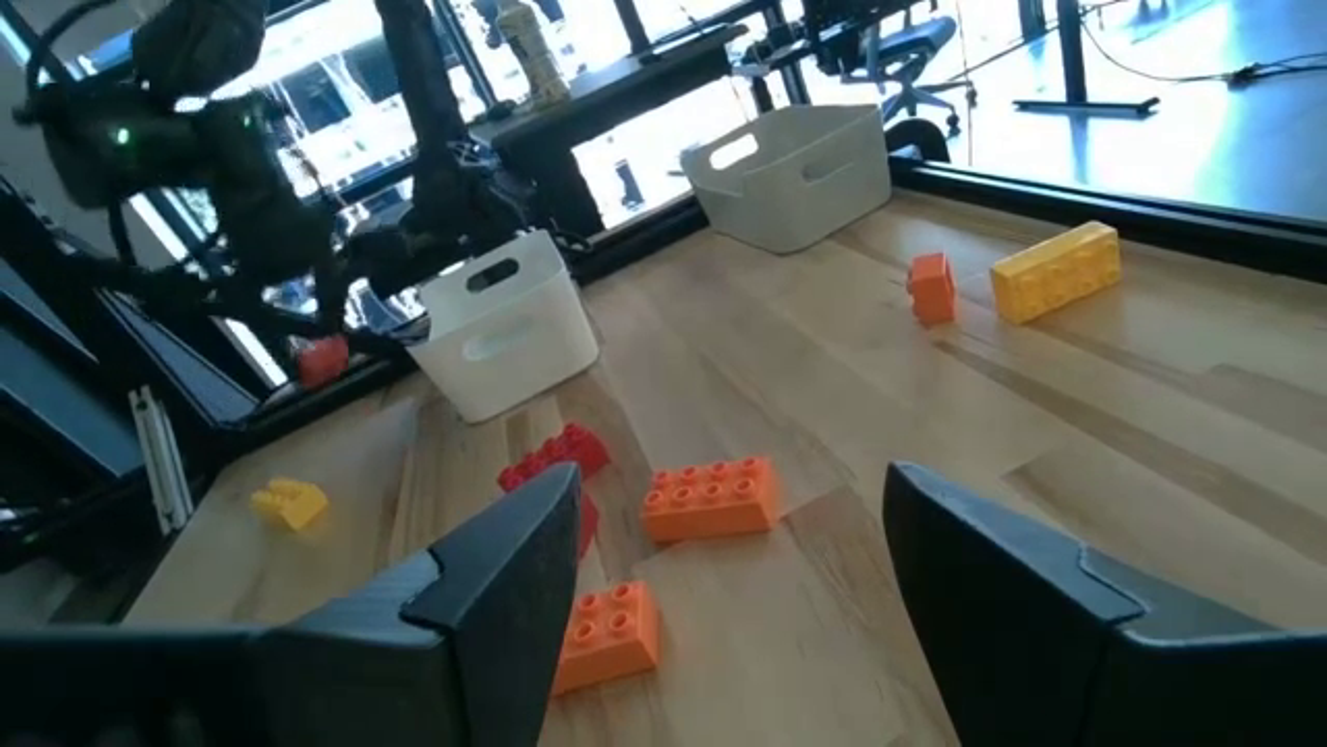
Would sliding the orange block at [610, 644] leftward in the image start closing the horizontal gap to the yellow block at [1066, 268]? no
A crop window is centered on the orange-red block at [927, 277]. To re-center it on the orange block at [610, 644], which way should it slide, left or right? left
If y counts upward from the bottom of the image, does max(y of the orange-red block at [927, 277], y of the orange block at [610, 644]) equal the y of the orange-red block at [927, 277]? yes
Suppose a cable pulls the orange-red block at [927, 277] and the orange block at [610, 644] toward the lens at the same speed. Does the orange block at [610, 644] arrive first? yes
